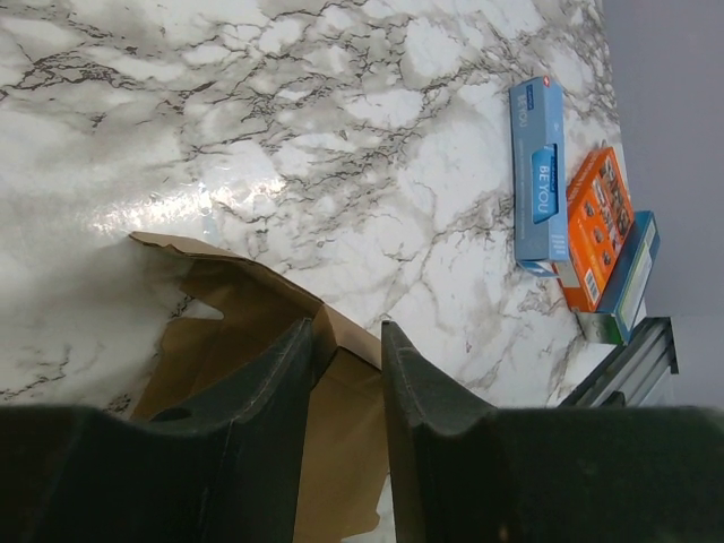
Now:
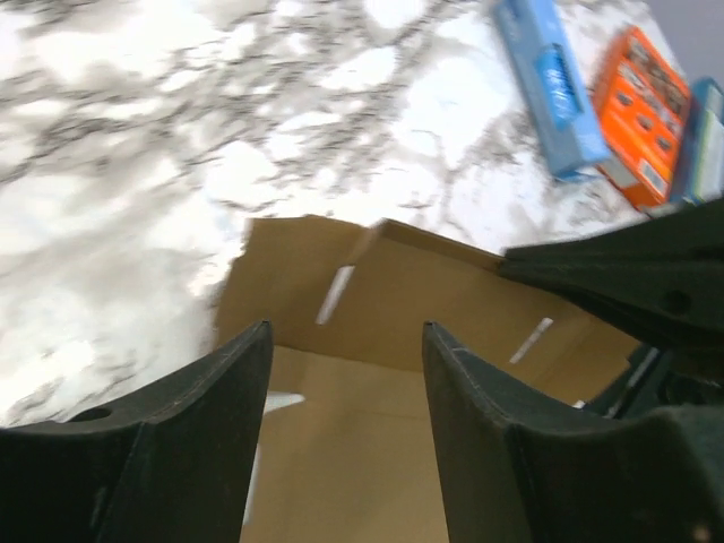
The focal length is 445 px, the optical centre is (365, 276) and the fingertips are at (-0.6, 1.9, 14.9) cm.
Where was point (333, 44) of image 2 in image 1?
[368, 72]
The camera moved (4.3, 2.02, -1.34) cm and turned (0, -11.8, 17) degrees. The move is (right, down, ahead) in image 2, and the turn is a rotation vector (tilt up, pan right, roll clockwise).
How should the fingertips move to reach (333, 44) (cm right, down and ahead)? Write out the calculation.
Same point in image 1: (368, 72)
Lens distortion: small
Corrected for the turn = (368, 72) rotated by (0, 11.8, -17) degrees = (399, 65)
Parallax in x = 399 - 333 = 66 px
Pixels from centre = 399 - 365 = 34 px
Depth = (focal length × move right - pixels from centre × move ahead) / parallax = (445 × 4.3 - 34 × (-1.34)) / 66 = (1913.5 - (-45.56)) / 66 = 1959.06 / 66 = 29.7 cm
Right of the camera ≈ -2.2 cm
Down from the camera ≈ -15.7 cm
From the fingertips = (right, down, depth) - fingertips = (-2.2, -15.7, 29.7) - (-0.6, 1.9, 14.9) = (-1.6, -17.6, 14.8) cm
Between the fingers? no
